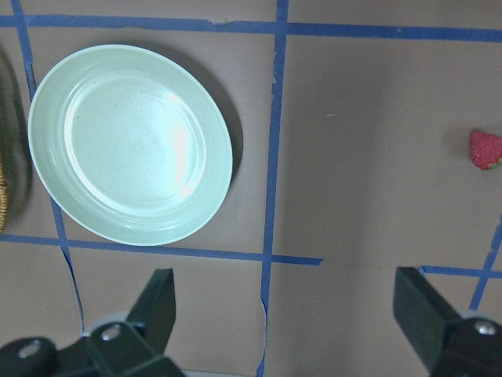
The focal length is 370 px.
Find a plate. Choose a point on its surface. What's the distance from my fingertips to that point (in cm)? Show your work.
Where the fingertips would meet: pixel (283, 276), depth ≈ 15.9 cm
Plate: pixel (129, 140), depth ≈ 36.5 cm
Ahead = object depth - fingertip depth = 36.5 - 15.9 = 20.6 cm
Right of the fingertips ≈ -13.8 cm
Down from the fingertips ≈ -8.5 cm
Straight-line distance = √(ahead² + right² + down²) = √(20.6² + (-13.8)² + (-8.5)²) = 26.2 cm
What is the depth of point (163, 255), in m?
0.424
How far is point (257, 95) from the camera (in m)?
0.342
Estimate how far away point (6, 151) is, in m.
0.387
